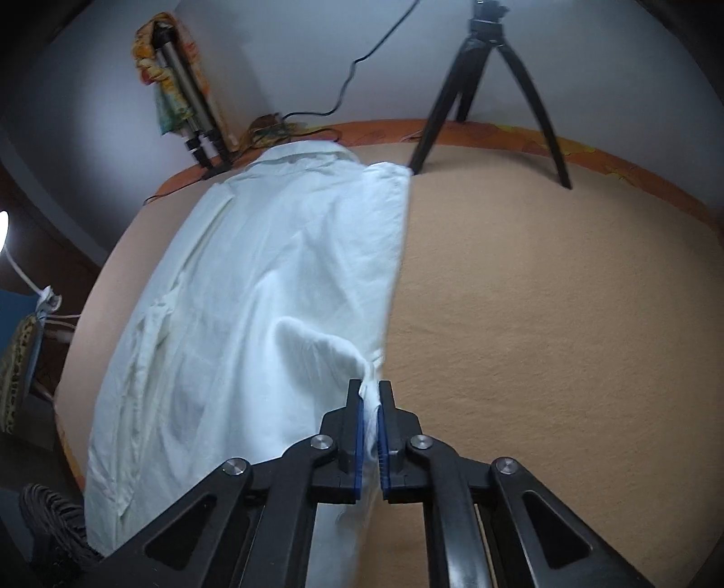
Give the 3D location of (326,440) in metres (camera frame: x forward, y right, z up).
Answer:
(0.078, -0.012, -0.039)

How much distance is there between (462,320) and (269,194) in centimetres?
23.6

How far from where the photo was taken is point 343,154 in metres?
0.269

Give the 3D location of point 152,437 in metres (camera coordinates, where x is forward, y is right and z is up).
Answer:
(0.166, -0.181, -0.105)

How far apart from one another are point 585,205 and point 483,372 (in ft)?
0.670

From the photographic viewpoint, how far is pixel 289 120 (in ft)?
1.191

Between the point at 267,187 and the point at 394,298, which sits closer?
the point at 394,298

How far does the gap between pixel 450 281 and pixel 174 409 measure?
0.233 m

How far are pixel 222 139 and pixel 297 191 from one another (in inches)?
9.85

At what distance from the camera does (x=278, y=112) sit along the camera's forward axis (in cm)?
35.0

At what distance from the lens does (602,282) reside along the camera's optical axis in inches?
6.06

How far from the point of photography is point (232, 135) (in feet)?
1.194

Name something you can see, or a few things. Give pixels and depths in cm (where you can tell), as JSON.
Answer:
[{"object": "dark wicker basket", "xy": [54, 519]}, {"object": "tan table", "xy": [543, 316], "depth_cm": 15.6}, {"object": "black tripod", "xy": [486, 31]}]

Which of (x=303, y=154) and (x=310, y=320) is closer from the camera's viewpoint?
(x=310, y=320)

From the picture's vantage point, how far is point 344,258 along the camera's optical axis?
0.203 meters

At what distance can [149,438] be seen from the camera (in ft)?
0.543

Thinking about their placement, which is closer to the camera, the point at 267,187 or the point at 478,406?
the point at 478,406

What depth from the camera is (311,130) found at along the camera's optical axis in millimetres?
361
